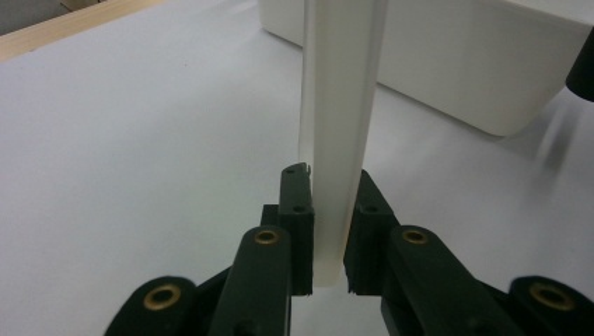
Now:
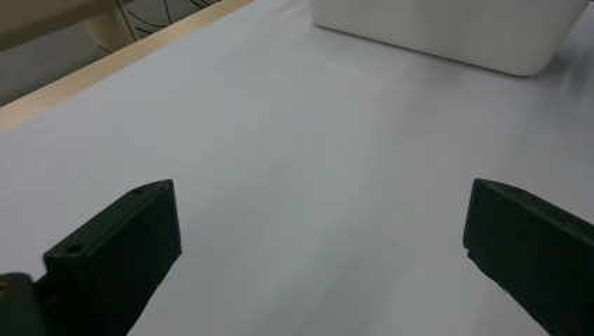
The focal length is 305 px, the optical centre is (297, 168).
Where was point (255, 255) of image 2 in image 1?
out of view
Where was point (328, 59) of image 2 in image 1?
[269, 80]
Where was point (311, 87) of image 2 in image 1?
[236, 119]
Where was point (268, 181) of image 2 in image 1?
[135, 268]
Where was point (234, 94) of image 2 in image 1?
[135, 119]
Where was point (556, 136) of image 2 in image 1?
[525, 230]
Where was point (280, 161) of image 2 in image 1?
[163, 235]
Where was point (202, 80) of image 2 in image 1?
[100, 92]
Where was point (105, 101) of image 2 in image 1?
out of view
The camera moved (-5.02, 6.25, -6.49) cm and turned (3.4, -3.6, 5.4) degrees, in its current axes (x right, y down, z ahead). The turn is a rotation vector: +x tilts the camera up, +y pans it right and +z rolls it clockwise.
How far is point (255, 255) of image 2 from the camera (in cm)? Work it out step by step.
Match in image 1: out of view, so can't triangulate
Depth ≈ 19.3 cm
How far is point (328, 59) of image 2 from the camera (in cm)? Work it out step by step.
Match in image 1: (269, 80)
Lens distortion: small
With the camera's turn undone = (269, 80) rotated by (-3.4, 3.6, -5.4) degrees = (281, 102)
Disparity in x = 281 − 328 = -47 px
Pixels from centre = 281 − 297 = -16 px
Depth = (focal length × move right − pixels from centre × move ahead) ÷ disparity = (305 × (-5.02) − (-16) × (-6.49)) ÷ (-47) = (-1531.1 − 103.84) ÷ (-47) = -1634.94 ÷ (-47) = 34.8 cm
